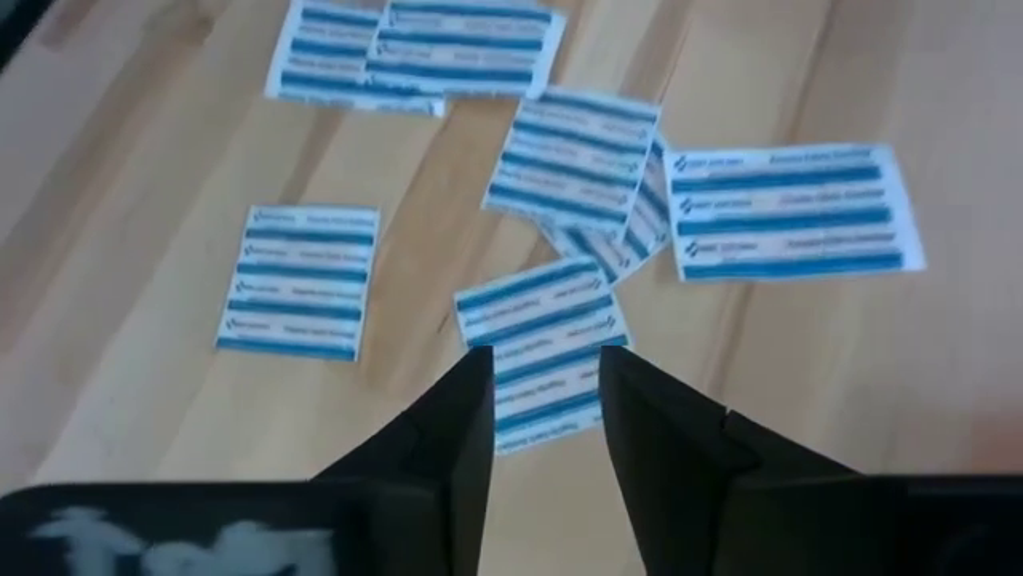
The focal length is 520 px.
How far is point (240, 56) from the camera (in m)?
0.254
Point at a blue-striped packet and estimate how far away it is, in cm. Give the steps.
Pixel: (787, 213)
Edge pixels: (674, 219), (910, 207)
Span in pixels = sqrt((910 - 674)^2 + (219 - 207)^2) = 236 px
True span ≈ 8.9 cm
Depth = focal length * true span / span in pixels = 520 * 8.9 / 236 = 19.6 cm
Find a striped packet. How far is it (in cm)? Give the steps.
Pixel: (541, 314)
Edge pixels: (526, 273), (575, 430)
Span in pixels = sqrt((575 - 526)^2 + (430 - 273)^2) = 164 px
True span ≈ 6.2 cm
Depth = focal length * true span / span in pixels = 520 * 6.2 / 164 = 19.7 cm
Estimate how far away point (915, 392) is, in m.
0.180
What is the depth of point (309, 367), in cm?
20.5
